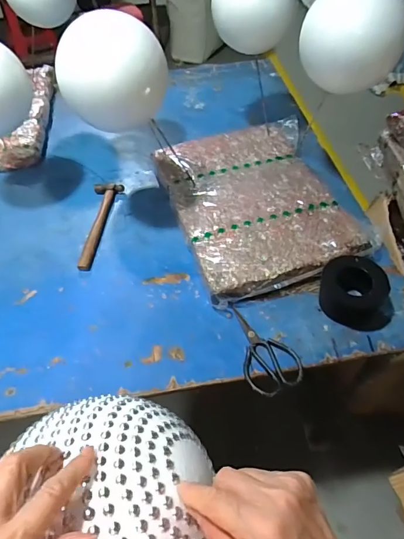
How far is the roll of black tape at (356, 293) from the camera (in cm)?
71.8
